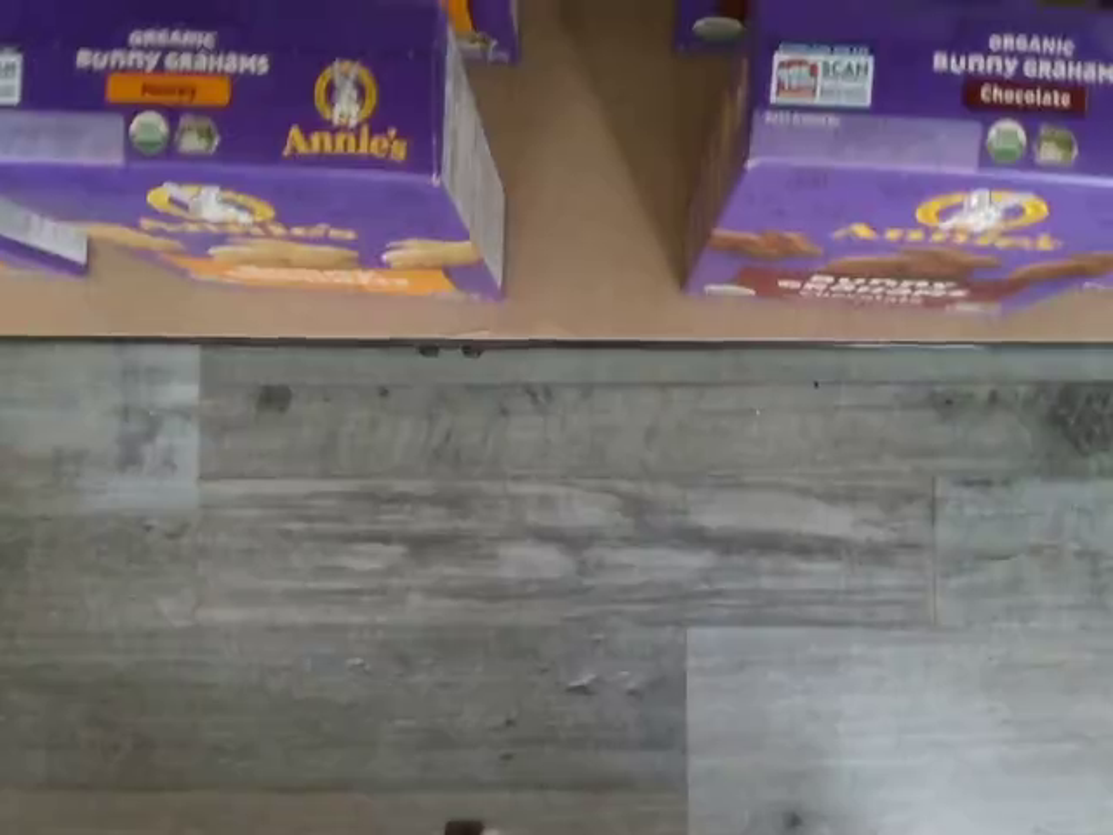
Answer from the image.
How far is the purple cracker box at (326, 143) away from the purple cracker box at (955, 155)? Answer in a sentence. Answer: My estimate is 0.159 m.
